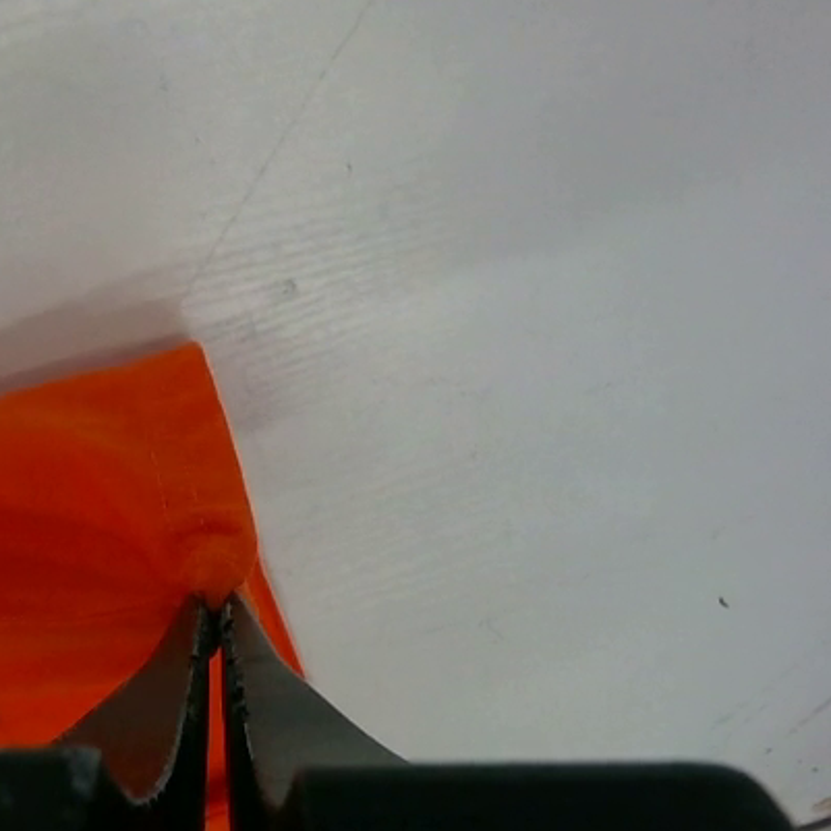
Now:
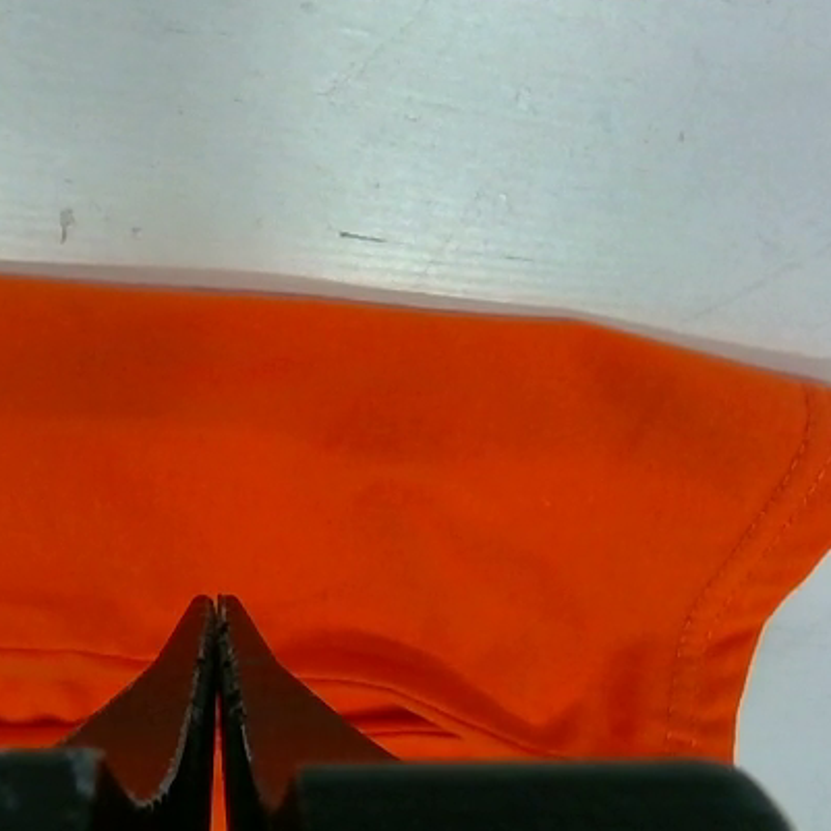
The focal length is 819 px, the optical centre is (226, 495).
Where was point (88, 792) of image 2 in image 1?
on the gripper
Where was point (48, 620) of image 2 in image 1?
out of view
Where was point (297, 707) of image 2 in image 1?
on the gripper
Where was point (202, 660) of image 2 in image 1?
on the gripper
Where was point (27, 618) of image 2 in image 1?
out of view
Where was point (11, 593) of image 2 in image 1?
out of view
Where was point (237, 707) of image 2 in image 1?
on the gripper
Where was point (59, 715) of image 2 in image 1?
out of view
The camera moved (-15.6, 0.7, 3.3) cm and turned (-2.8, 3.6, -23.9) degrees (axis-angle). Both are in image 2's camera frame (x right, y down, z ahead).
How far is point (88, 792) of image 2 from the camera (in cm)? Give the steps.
In image 1: it moves with the camera, so can't triangulate
Depth by eye ~ 3.4 cm
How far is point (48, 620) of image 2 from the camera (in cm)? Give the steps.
In image 1: out of view, so can't triangulate
Depth by eye ~ 22.4 cm
